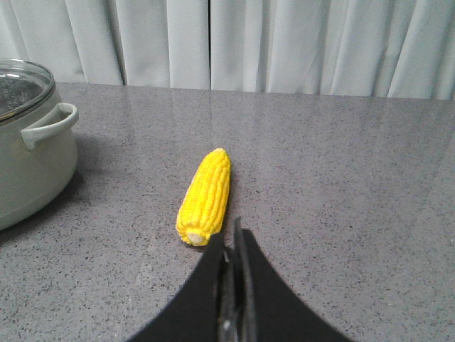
**If the lid were nudged slightly rightward in the image, would it get farther sideways from the corn?**
no

**If this image were rotated 180 degrees, on which side of the lid would the corn be, right or left?**
left

**Should a centred tool travel towards or away from the left side of the frame to grab the pot located at <38, 149>?**
towards

**If I flick the pot located at <38, 149> sideways toward whichever left-or-right border of the image is farthest, does it go right or left?**
right

